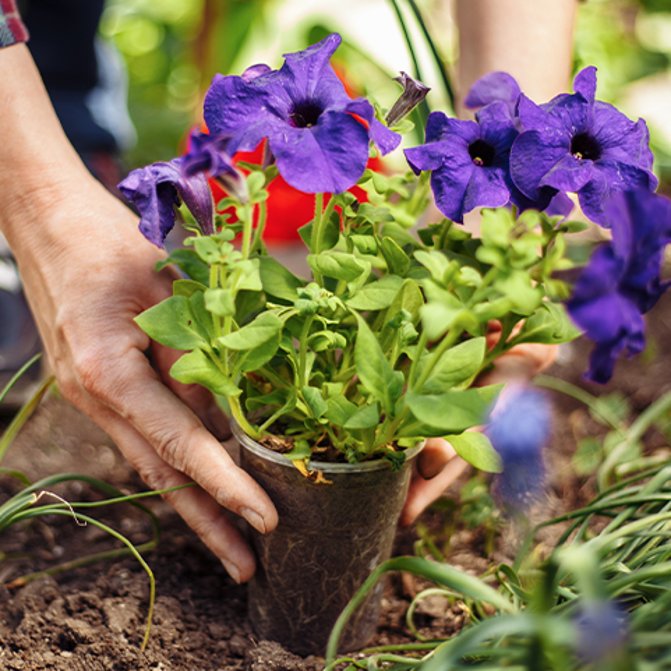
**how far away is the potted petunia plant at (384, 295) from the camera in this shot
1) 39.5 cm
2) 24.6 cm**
1

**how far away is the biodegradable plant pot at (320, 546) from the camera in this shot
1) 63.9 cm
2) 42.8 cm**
2

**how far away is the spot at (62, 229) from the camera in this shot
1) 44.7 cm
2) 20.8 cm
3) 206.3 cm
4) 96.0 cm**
1

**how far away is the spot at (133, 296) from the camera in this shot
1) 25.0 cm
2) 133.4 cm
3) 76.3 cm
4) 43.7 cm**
4

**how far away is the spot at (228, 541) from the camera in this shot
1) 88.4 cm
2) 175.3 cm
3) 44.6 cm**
3

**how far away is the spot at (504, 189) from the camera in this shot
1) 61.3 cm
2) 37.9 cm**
2

